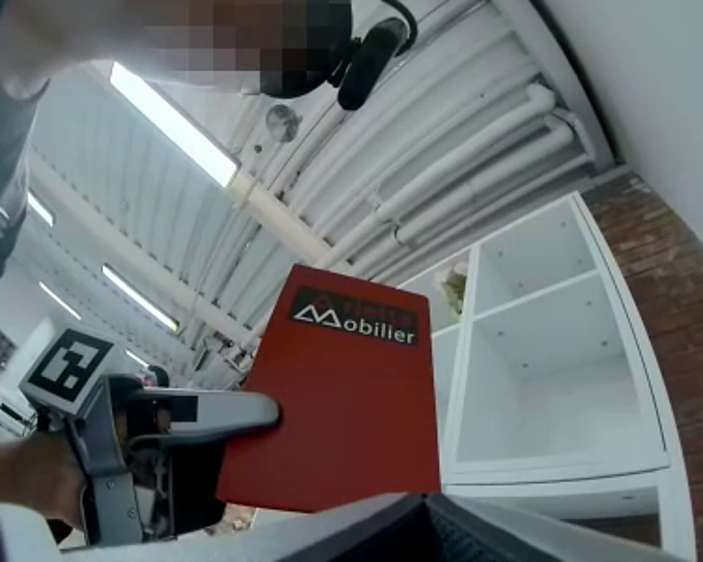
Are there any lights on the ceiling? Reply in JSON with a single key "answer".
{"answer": "yes"}
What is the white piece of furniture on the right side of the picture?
A shelving unit
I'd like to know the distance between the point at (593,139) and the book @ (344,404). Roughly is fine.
160 centimeters
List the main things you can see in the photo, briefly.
Red book or folder, gripper, white shelves, ceiling lights, pipes, brick wall, part of a person
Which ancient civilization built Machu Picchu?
The Inca
